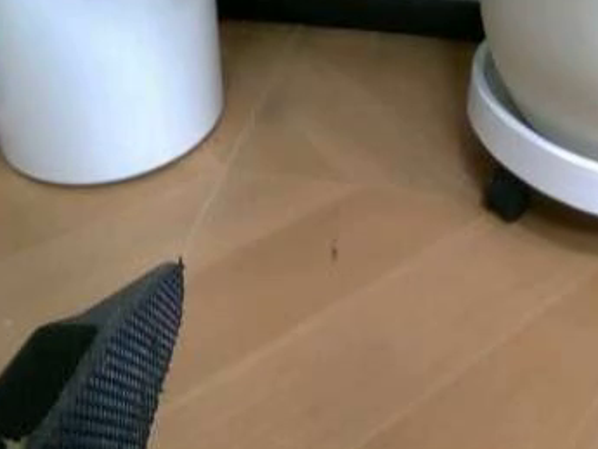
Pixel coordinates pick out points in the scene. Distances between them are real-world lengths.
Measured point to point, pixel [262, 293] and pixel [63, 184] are 35.0cm apart.
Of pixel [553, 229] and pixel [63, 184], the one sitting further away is pixel [63, 184].
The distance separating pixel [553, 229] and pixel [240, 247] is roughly 41.2cm.
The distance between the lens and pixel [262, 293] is 66.4cm.
